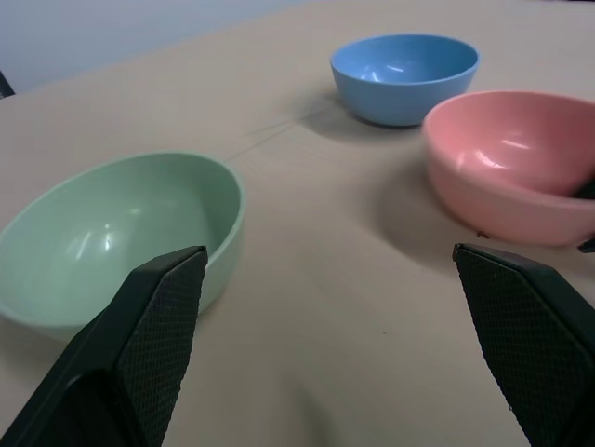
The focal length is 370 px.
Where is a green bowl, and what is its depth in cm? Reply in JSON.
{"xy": [133, 209], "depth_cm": 25.5}
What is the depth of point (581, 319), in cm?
6.1
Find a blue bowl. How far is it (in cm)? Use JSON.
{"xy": [403, 74], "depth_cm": 38.2}
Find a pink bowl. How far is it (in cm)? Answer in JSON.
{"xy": [509, 153], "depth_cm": 27.5}
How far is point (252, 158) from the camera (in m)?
0.33
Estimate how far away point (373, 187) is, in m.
0.28
